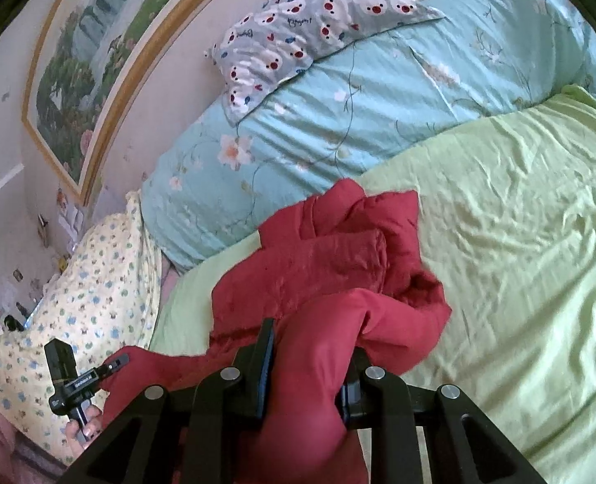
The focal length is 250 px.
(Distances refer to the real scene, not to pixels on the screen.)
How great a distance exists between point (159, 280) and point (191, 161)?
1.552ft

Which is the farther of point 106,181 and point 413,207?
point 106,181

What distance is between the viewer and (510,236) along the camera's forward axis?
244 mm

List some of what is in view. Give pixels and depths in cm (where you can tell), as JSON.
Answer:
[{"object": "gold-framed painting", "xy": [88, 71]}, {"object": "grey bear-print pillow", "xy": [307, 30]}, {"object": "yellow patterned blanket", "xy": [88, 298], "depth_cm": 60.8}]

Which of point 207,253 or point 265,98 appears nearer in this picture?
point 265,98

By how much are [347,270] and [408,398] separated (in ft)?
0.94

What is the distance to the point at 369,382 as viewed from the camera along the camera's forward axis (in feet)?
0.24

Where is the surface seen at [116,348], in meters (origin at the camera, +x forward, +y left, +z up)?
(0.590, 0.567, -0.320)

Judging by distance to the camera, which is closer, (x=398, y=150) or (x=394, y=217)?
(x=394, y=217)

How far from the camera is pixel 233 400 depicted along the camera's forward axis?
6.7cm

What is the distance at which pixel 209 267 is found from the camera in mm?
832

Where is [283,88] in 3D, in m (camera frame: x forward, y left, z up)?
(0.536, 0.035, 0.372)

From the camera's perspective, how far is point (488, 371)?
0.530 ft

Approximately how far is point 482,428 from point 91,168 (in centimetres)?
162.5

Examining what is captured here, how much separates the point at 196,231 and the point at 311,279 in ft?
1.90

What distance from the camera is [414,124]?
0.48 metres

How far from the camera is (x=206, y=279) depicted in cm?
79.5

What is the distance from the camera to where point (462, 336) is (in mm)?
216
